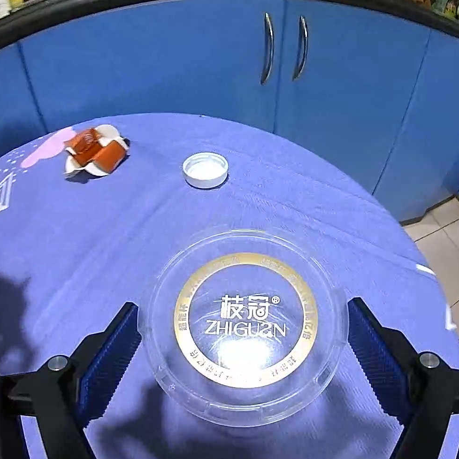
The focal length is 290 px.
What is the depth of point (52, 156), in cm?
27.7
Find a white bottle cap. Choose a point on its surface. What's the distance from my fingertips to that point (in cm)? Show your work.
Where the fingertips would meet: at (245, 304), depth ≈ 12.9 cm
White bottle cap: at (205, 171), depth ≈ 24.7 cm
Ahead = object depth - fingertip depth = 24.7 - 12.9 = 11.8 cm
Right of the fingertips ≈ -3.3 cm
Down from the fingertips ≈ -8.2 cm
Distance = √(ahead² + right² + down²) = √(11.8² + (-3.3)² + (-8.2)²) = 14.7 cm
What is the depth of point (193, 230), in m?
0.216
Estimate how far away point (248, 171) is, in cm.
26.3
